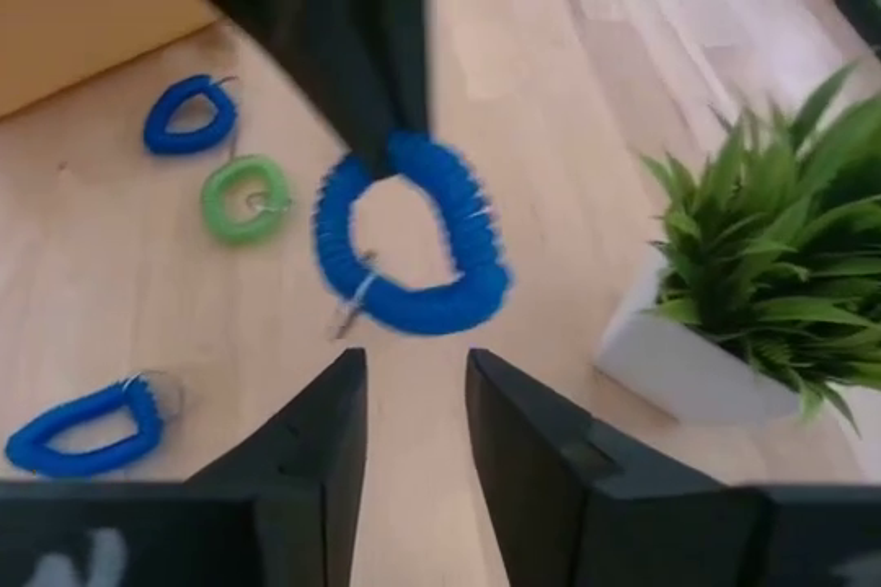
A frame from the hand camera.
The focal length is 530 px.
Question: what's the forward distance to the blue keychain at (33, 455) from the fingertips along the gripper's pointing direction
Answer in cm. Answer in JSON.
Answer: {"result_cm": 7.0}

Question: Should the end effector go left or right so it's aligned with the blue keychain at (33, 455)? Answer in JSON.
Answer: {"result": "left"}

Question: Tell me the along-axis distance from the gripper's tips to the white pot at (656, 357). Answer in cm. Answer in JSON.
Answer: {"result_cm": 9.3}

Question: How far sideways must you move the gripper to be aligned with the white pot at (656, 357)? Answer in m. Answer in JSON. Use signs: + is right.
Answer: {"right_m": 0.103}

